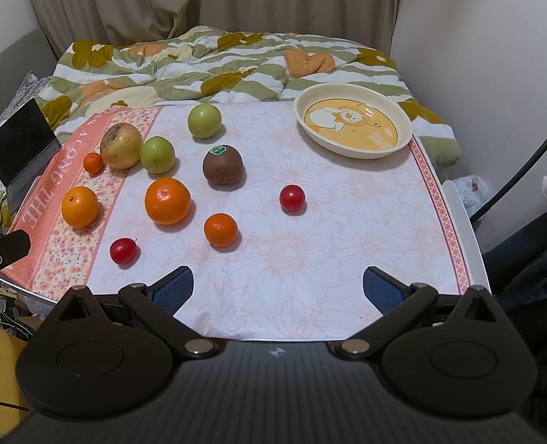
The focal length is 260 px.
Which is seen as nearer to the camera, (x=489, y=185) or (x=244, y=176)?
(x=244, y=176)

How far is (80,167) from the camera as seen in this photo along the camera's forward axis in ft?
1.23

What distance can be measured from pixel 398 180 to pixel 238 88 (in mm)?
576

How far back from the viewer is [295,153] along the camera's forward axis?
38.5cm

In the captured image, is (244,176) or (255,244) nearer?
(255,244)

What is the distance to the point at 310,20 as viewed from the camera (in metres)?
1.18

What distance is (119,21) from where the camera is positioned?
975 mm

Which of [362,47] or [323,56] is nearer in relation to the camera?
[323,56]

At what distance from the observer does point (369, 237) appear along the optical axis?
1.006ft

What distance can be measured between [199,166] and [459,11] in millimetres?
1036

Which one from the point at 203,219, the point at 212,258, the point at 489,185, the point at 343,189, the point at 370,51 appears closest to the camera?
the point at 212,258

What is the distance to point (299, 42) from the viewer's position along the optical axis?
3.454ft

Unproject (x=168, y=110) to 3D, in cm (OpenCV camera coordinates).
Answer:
(-20.2, -21.0, 45.2)

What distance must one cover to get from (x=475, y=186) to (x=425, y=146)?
30.9 cm

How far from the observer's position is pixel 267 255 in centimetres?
29.5

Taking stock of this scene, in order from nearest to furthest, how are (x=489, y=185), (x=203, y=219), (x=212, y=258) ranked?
(x=212, y=258)
(x=203, y=219)
(x=489, y=185)

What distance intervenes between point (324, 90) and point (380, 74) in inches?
25.37

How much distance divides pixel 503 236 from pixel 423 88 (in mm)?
732

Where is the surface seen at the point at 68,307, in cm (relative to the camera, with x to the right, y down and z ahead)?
(-6.9, 3.0, 6.7)

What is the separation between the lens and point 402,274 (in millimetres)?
278

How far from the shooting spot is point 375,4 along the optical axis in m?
1.03

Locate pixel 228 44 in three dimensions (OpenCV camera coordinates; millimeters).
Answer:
(-214, -825, 1036)

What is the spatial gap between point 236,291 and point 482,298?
0.23m
